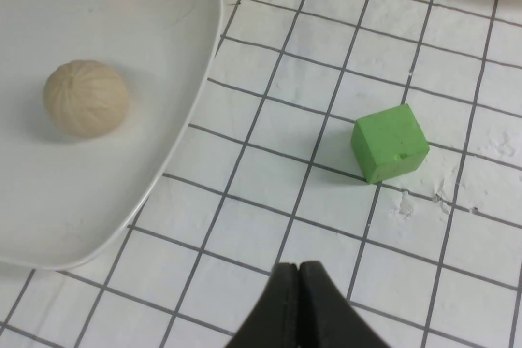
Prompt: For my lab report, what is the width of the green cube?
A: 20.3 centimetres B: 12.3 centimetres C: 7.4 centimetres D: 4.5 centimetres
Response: D

